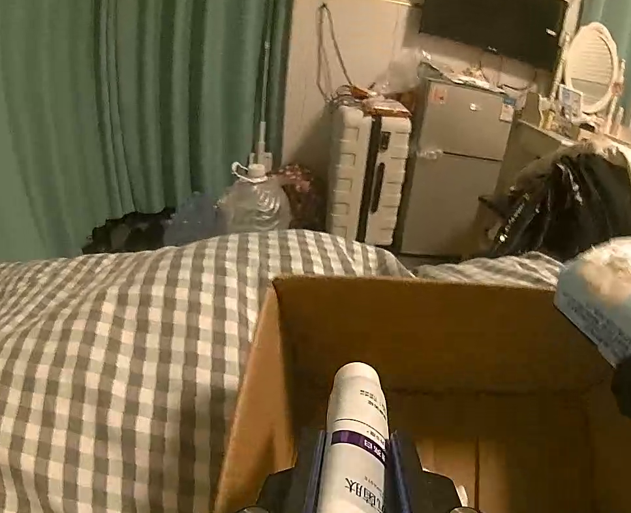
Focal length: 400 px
Does the camera see the grey checked duvet located at x=45, y=390 at a greater distance than the white toothpaste tube located at x=355, y=501?
1) Yes
2) No
Answer: 1
Need depth of the surface at x=204, y=440 from the camera.
1) 21cm
2) 11cm
Answer: 1
Please report the distance between the lens and the open cardboard box located at x=436, y=338.
1) 42cm
2) 91cm
3) 20cm
4) 9cm
Answer: 3
Please tell me the depth of the surface at x=282, y=311 as seen from the camera.
1) 19cm
2) 80cm
3) 164cm
4) 40cm
Answer: 1
